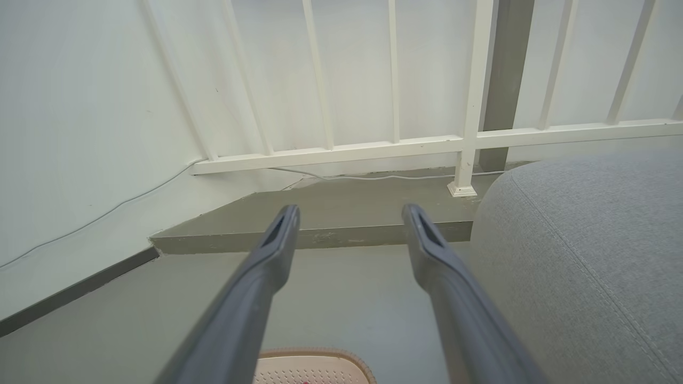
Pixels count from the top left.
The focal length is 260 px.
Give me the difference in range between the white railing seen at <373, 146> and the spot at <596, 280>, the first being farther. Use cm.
50.5 cm

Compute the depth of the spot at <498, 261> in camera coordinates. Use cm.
38.4 cm

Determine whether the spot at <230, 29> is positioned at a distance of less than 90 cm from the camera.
Yes

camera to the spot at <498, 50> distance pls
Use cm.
78.2 cm

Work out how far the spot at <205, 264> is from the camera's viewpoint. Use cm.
80.1 cm

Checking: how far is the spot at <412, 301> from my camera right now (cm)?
59.5 cm

